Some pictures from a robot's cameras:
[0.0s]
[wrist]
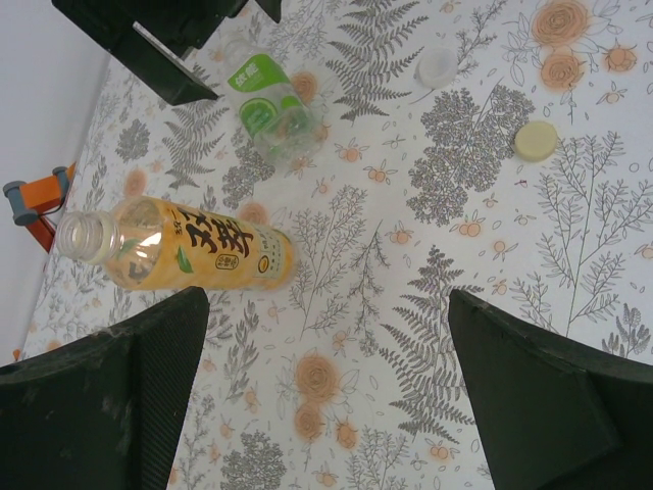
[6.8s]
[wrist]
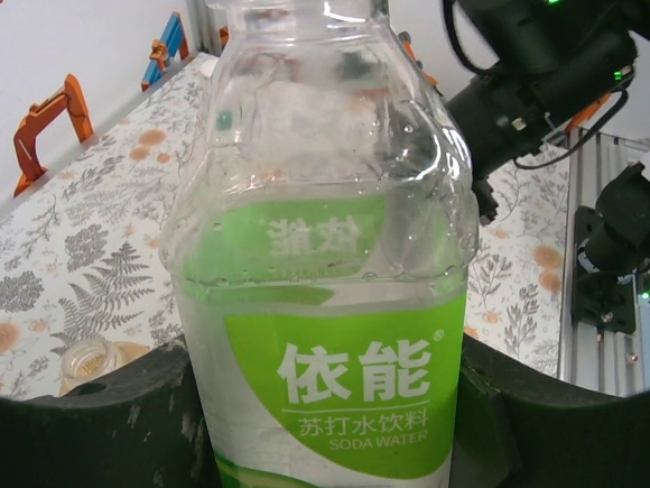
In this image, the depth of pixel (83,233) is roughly 56cm.
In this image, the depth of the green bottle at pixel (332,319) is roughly 7cm.
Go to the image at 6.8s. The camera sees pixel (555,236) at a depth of 60cm.
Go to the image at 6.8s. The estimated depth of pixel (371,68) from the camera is 7cm.
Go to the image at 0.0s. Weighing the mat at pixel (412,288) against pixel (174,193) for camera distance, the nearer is the mat at pixel (412,288).
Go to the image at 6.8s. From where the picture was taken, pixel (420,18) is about 74cm away.
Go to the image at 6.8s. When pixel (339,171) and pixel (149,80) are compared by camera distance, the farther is pixel (149,80).
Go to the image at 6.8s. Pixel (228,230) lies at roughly 7cm from the camera.
